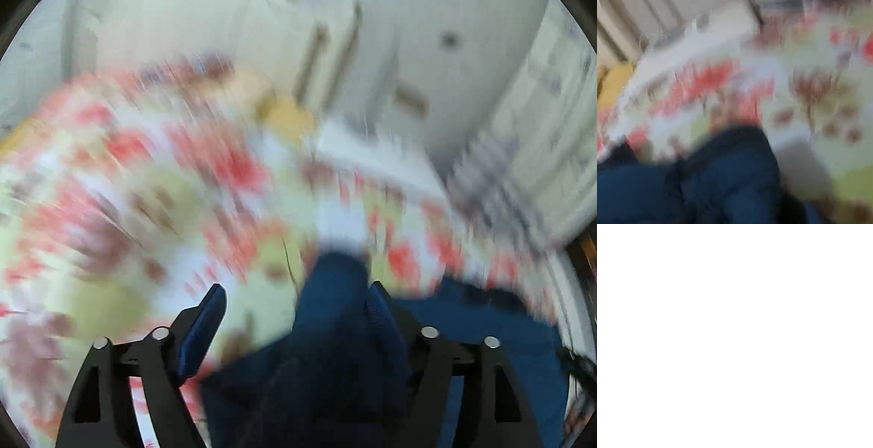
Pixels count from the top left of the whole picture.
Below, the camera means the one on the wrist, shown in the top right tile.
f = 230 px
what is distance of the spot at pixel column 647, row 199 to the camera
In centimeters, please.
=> 15.2 cm
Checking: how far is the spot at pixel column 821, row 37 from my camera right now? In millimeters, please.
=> 292 mm
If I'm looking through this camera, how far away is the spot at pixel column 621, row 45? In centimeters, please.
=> 99.7 cm
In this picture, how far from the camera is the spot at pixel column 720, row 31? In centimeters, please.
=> 78.5 cm
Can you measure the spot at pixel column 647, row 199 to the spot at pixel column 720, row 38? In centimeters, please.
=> 67.0 cm
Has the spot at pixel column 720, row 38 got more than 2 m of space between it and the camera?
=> no
